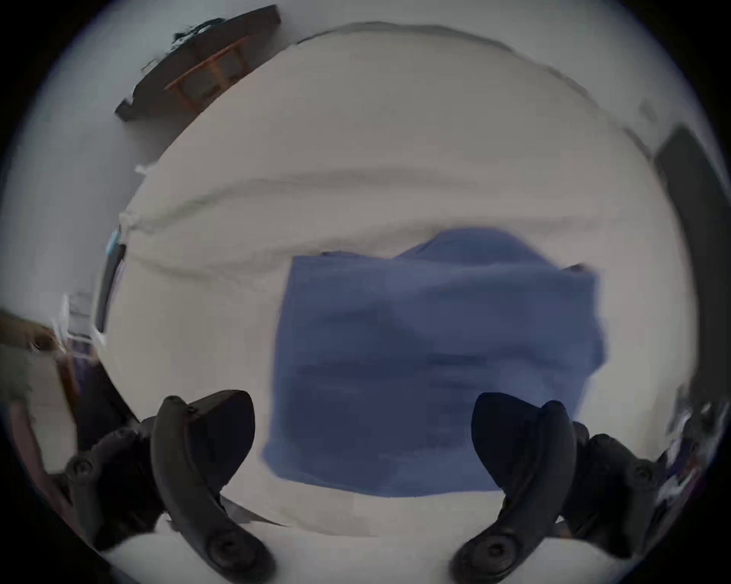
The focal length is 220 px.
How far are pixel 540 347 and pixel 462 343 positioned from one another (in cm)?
7.1

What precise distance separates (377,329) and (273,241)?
4.43 inches

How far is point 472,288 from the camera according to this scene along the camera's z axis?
14.6 centimetres

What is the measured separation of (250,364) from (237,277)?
0.073 m

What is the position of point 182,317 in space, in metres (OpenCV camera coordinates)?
(-0.174, 0.023, 0.157)

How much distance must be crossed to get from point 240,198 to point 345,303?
0.161 m

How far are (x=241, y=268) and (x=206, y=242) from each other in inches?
2.49

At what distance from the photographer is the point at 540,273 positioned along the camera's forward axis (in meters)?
0.144

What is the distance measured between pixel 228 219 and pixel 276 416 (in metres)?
0.186

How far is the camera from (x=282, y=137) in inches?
8.32

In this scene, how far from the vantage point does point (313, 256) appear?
0.538ft

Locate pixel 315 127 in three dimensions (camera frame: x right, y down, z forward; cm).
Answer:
(-6.2, -20.2, 21.0)

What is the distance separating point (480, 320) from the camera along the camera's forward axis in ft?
0.466

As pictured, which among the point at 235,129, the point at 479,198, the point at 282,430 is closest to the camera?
the point at 282,430

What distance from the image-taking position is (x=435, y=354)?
0.463 feet

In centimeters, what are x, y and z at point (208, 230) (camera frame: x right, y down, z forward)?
(-16.1, -6.4, 17.9)

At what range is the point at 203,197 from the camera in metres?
0.195

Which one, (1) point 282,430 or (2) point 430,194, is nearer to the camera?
(1) point 282,430

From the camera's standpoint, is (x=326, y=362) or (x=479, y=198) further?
(x=479, y=198)

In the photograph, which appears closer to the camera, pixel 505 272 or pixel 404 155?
pixel 505 272

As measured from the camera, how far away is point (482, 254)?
15.5cm

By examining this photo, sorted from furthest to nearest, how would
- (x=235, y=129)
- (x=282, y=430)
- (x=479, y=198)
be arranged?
(x=235, y=129)
(x=479, y=198)
(x=282, y=430)

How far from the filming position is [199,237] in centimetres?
17.8
